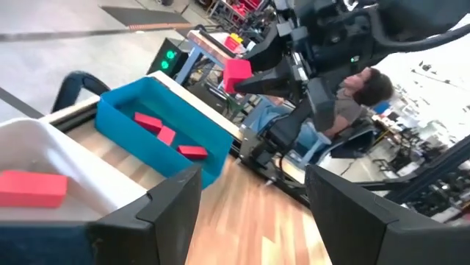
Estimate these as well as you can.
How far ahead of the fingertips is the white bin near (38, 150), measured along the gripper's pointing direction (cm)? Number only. 17.3
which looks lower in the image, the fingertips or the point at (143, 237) the point at (143, 237)
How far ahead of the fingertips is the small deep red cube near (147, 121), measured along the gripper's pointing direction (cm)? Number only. 39.1
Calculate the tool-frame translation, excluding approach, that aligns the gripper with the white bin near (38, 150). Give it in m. left by 0.259, then down by 0.064
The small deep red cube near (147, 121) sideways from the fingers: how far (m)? left by 0.201
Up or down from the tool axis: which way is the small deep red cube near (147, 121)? down
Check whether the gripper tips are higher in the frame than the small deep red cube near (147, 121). no
